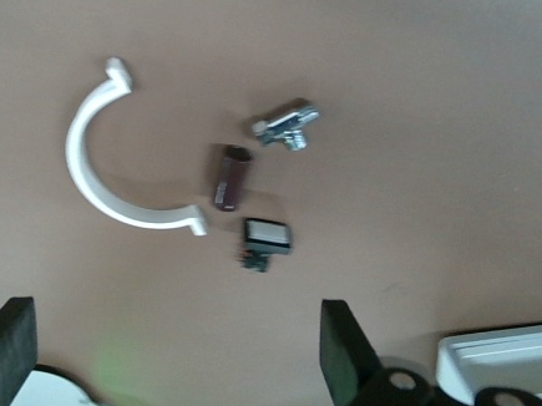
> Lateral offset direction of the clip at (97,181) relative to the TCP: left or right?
left
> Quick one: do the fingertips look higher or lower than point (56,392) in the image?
higher
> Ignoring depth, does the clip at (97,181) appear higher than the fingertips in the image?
yes
